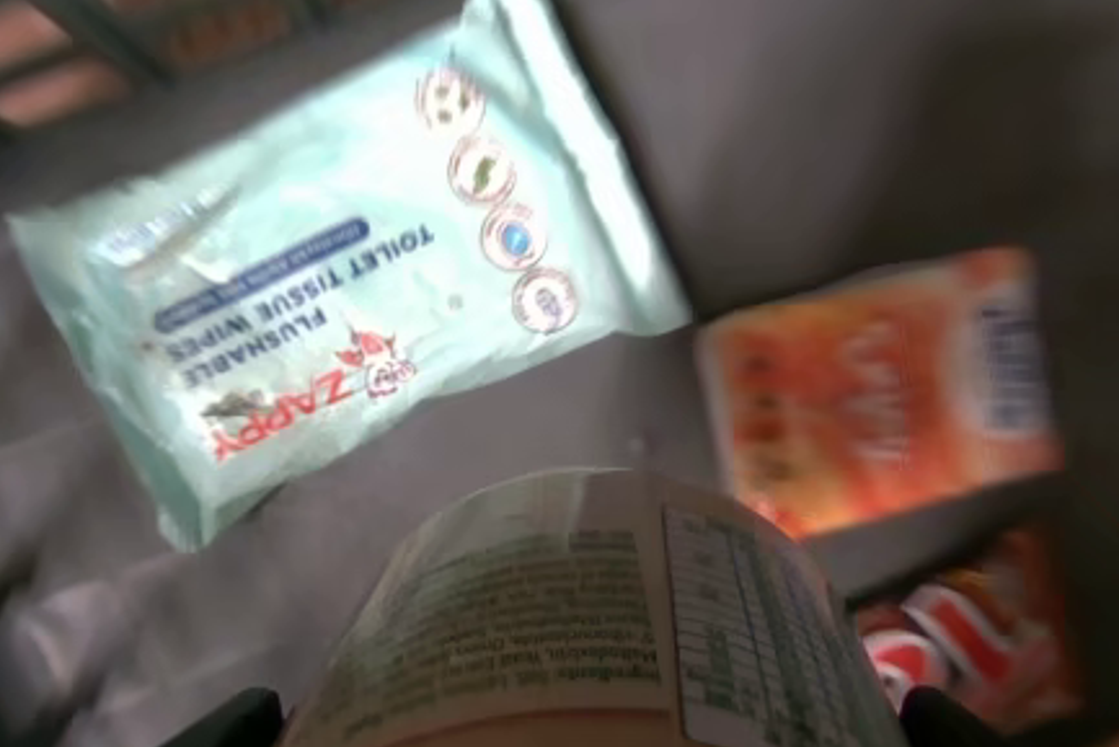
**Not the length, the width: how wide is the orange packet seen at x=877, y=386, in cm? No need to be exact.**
5 cm

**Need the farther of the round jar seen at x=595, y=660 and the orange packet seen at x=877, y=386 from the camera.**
the orange packet

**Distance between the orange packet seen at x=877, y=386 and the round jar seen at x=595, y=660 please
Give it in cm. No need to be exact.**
14 cm

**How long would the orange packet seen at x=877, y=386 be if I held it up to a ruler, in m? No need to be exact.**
0.08 m

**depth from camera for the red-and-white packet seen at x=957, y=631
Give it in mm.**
208 mm

